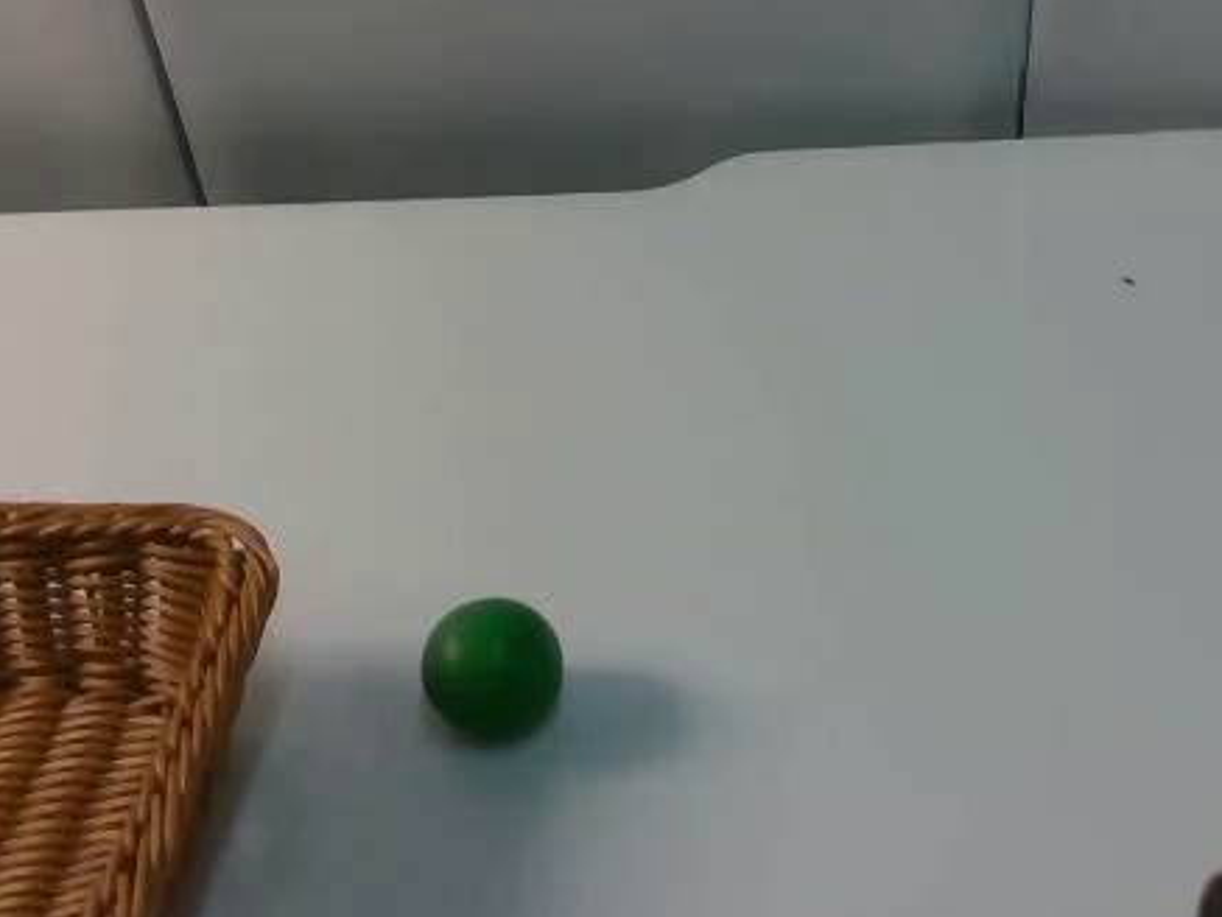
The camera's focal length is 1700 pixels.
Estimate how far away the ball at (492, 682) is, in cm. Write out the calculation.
Actual size ≈ 4.5 cm
Edges: (492, 599), (492, 745)
Size in pixels = 745 − 599 = 146 px
Distance from the camera = focal length × actual size / size in pixels = 1700 × 4.5 / 146 = 52.4 cm
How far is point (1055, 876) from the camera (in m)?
0.49
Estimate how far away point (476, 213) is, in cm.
77.7
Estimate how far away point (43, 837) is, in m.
0.51
